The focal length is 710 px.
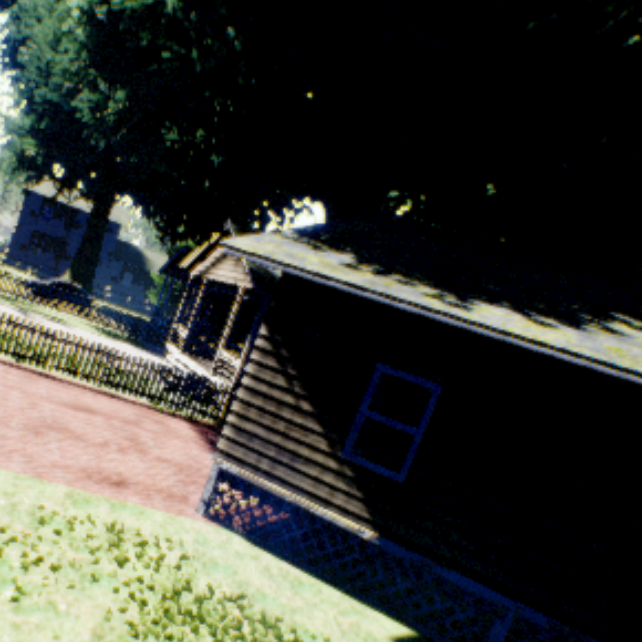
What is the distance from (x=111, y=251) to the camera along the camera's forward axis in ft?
241

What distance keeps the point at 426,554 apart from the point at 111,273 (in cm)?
6775

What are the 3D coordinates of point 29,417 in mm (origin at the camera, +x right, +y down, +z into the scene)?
(-6127, 2024, 13913)

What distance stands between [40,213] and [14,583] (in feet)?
228

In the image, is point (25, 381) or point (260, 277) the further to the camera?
point (260, 277)

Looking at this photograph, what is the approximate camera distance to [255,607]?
29.6 ft

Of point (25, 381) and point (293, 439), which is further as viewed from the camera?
point (25, 381)

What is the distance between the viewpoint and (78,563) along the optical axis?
317 inches

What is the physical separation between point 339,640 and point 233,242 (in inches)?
239

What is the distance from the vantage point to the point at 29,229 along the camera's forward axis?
228ft

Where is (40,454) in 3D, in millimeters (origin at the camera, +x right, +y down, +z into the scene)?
(-4960, 2374, 11685)

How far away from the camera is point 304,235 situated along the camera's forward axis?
13.0 m

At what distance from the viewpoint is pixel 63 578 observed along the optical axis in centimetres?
748

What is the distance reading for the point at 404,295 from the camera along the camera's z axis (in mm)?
10307

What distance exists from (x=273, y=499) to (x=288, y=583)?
63.3 inches

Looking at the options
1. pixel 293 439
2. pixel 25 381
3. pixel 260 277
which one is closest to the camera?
pixel 293 439

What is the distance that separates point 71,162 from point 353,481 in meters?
50.6

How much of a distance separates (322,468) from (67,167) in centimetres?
5336

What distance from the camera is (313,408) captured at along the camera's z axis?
1166 centimetres

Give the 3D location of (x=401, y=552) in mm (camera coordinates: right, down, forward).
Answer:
(1147, 3516, 10789)

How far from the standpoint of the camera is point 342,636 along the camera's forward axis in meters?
9.30

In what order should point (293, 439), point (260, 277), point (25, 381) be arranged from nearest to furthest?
point (293, 439), point (25, 381), point (260, 277)
